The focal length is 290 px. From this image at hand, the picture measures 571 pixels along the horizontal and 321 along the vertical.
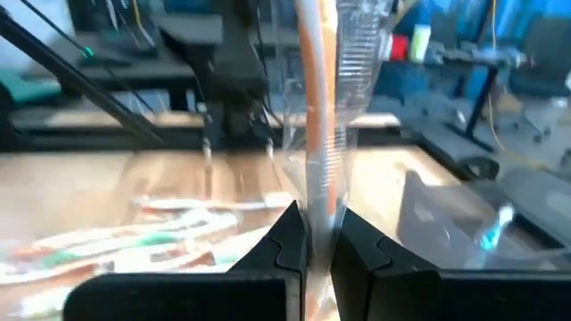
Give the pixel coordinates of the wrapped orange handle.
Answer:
[318,199]

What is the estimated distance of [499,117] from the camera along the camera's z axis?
3.503 metres

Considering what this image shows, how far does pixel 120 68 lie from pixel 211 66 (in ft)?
1.358

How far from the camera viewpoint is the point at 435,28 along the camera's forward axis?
3.335m

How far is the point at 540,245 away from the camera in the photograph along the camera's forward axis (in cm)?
35.2

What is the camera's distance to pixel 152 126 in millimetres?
488

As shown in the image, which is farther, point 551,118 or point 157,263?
point 551,118

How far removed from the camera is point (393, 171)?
50.3 cm

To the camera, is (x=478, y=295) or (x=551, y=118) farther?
(x=551, y=118)

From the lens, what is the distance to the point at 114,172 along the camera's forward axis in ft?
1.403

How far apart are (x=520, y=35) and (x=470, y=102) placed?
0.967m

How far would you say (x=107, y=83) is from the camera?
2.207 feet

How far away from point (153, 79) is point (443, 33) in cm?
368.1

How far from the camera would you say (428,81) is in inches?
145.19

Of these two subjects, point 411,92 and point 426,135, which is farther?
point 411,92

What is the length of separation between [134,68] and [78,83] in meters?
0.340

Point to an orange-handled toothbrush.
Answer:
(314, 134)

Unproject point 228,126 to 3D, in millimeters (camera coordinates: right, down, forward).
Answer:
(-108, -61, 511)

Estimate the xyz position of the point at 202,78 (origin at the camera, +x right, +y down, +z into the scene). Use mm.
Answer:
(-236, -219, 771)
